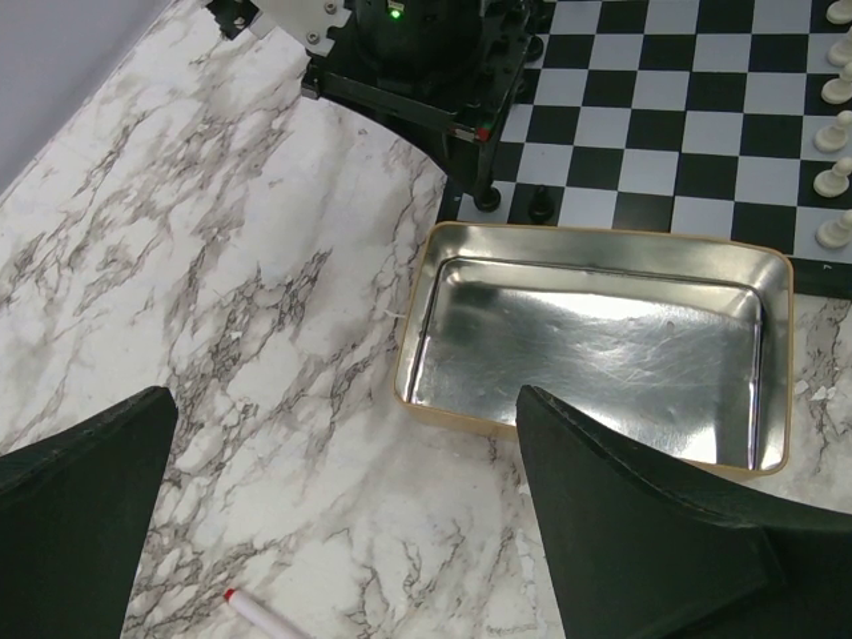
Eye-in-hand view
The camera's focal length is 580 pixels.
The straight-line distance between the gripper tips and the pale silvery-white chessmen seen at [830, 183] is 0.33 m.
